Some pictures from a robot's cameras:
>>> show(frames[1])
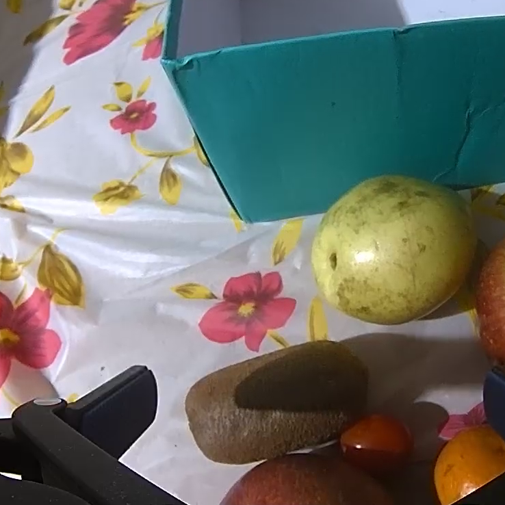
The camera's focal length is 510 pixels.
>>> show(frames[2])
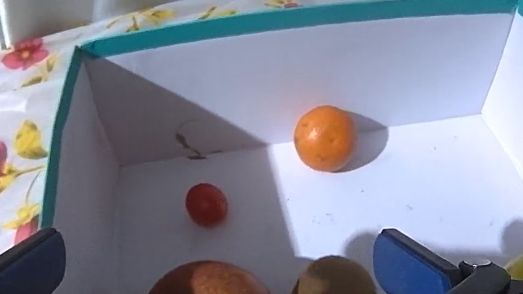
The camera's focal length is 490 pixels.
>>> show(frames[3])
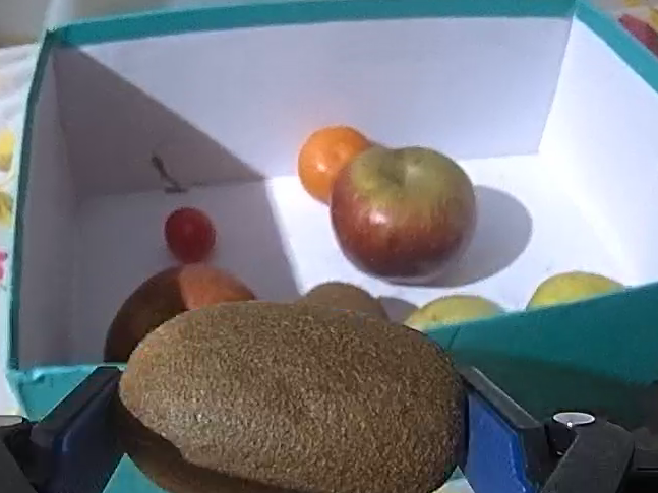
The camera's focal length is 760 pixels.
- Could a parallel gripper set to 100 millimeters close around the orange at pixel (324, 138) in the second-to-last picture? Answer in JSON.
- {"estimate": true}
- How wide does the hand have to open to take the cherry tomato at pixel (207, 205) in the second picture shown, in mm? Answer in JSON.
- {"estimate_mm": 26}
